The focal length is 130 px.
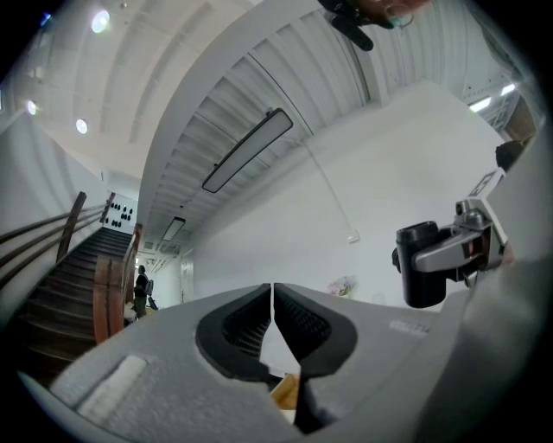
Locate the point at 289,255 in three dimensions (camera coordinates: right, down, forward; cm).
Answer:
(13.6, 36.0, 125.2)

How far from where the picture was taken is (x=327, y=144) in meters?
1.30

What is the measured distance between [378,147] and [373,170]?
272mm

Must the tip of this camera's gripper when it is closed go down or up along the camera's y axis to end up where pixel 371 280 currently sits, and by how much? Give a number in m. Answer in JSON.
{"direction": "down", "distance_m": 0.389}

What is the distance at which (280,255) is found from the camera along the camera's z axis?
1.31 m

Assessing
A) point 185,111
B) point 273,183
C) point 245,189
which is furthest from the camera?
point 245,189

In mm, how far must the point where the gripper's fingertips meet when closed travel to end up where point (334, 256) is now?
1028

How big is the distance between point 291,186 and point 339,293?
1.16 m

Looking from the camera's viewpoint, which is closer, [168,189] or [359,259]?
[359,259]

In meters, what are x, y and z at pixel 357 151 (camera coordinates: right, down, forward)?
(0.799, -0.656, 1.068)

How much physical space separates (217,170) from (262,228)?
843 mm

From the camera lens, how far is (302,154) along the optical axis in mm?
1496

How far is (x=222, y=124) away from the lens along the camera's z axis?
46.03 inches

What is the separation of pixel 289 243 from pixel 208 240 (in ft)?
6.15

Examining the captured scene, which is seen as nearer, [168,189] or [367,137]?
[367,137]

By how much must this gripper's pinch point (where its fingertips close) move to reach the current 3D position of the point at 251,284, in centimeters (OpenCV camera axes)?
(-28.4, 72.0, 133.4)

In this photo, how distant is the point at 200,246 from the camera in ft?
8.62

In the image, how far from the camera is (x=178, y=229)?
230.4cm

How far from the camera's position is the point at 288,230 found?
134.1cm

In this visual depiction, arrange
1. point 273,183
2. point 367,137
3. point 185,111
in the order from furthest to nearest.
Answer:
point 273,183, point 367,137, point 185,111

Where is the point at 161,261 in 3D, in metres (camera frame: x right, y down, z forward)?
(-4.560, 1.708, 4.114)

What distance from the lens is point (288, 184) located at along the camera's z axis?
4.967ft

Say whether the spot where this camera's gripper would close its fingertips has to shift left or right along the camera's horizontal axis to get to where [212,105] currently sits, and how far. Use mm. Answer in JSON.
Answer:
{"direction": "left", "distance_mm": 626}

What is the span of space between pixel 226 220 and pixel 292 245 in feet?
4.53

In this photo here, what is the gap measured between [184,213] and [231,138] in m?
1.96

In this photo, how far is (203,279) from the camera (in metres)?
2.21
